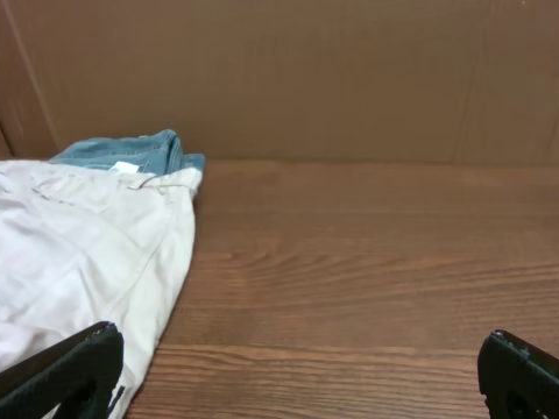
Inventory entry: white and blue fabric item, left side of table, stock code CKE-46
**Question:** the depth at the spot located at (x=35, y=268)? Reply in plain English.
**Answer:** From the viewpoint of this photo, the spot located at (x=35, y=268) is 345 mm away.

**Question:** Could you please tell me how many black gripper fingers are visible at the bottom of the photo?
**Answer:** Two gripper fingers

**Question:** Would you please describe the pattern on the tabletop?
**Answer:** The tabletop has a streaky wood-grain pattern.

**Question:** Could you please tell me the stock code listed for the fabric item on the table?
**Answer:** CKE-46

**Question:** From the camera, how far is the brown wall located at (x=339, y=70)? Reply in plain English.
**Answer:** As far as I can tell, the brown wall located at (x=339, y=70) is 556 mm from the camera.

**Question:** Find the distance between the surface at (x=481, y=196) and the camera. Reply in plain English.
**Answer:** In this image, the depth of the surface at (x=481, y=196) is roughly 512 mm.

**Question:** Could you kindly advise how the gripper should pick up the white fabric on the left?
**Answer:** Gently pinch a loose fold

**Question:** For the surface at (x=489, y=63) and the surface at (x=296, y=278), which is farther from the camera? Reply in plain English.
**Answer:** Of the surface at (x=489, y=63) and the surface at (x=296, y=278), the one with the larger depth is the surface at (x=489, y=63).

